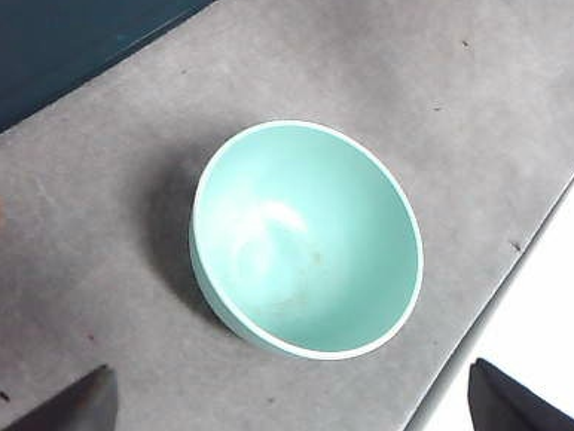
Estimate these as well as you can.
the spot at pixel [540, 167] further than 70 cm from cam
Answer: nope
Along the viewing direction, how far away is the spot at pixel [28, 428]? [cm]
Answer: 9.7 cm or so.
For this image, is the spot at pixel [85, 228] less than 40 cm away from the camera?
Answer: yep
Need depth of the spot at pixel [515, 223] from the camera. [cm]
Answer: 45.4 cm.
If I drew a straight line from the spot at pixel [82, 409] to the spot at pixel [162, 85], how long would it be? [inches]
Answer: My estimate is 11.7 in.
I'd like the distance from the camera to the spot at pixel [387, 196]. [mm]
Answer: 354 mm, roughly.
